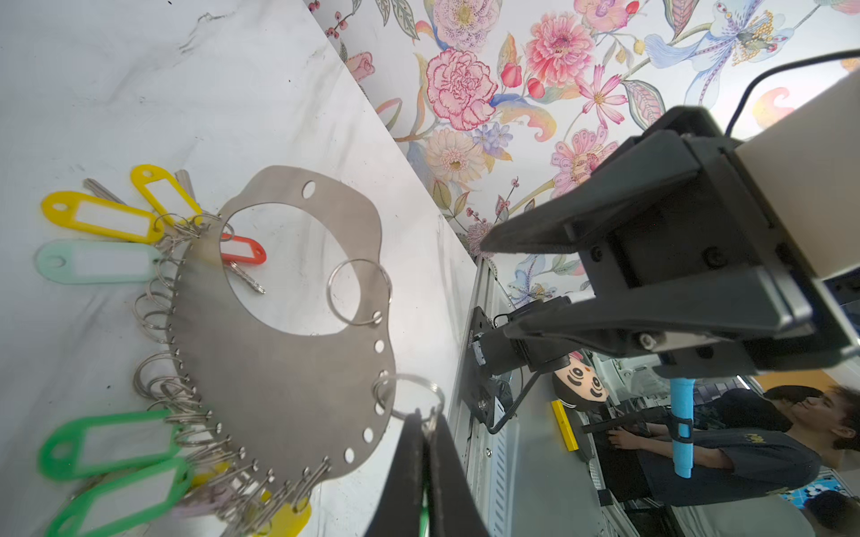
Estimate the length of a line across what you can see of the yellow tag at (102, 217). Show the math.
Physical size ≈ 2.0 cm
Endpoints: (98, 234), (107, 200)
Apparent size = √((107 − 98)² + (234 − 200)²) = 35 px
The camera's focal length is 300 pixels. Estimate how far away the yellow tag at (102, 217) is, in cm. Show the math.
Depth = focal length × physical size / apparent size = 300 × 2.0 / 35 = 17.1 cm
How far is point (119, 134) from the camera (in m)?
0.201
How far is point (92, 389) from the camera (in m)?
0.142
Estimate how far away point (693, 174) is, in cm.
11.0
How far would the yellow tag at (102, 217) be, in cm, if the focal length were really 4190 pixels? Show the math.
Depth = focal length × physical size / apparent size = 4190 × 2.0 / 35 = 239.4 cm
